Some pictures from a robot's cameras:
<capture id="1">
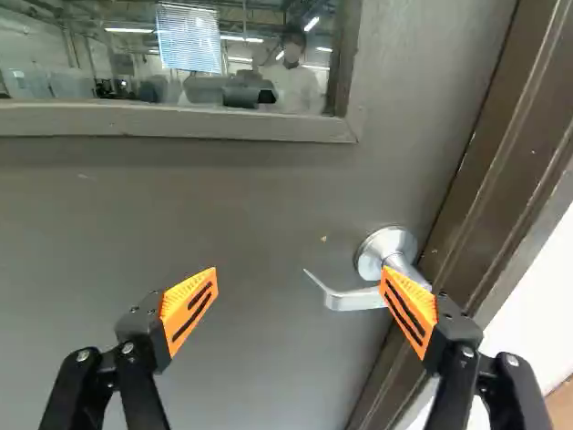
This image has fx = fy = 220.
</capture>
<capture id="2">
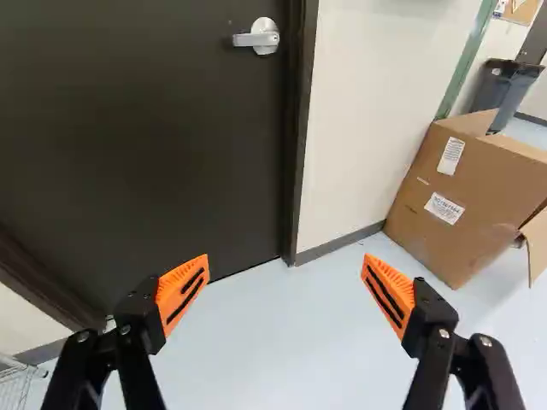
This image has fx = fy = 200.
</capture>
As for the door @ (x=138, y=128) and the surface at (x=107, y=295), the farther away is the surface at (x=107, y=295).
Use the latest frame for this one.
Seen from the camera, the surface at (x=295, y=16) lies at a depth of 52.2 cm.
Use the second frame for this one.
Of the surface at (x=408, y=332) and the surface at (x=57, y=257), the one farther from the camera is the surface at (x=57, y=257).
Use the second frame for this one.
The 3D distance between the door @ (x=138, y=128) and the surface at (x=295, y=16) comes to 51.9 cm.
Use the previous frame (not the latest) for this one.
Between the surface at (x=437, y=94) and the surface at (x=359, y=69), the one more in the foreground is the surface at (x=359, y=69).
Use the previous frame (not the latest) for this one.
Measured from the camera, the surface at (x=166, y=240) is 22.3 cm away.
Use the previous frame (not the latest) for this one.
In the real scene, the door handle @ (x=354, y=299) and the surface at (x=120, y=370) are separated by 18.9 cm, point to point.
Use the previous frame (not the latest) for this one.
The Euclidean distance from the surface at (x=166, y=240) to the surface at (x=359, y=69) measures 23.5 cm.
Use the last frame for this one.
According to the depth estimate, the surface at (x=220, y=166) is 73.8 cm from the camera.
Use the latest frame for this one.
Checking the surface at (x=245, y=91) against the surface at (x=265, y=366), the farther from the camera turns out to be the surface at (x=265, y=366).
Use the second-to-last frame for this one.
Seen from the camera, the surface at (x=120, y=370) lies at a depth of 9.4 cm.
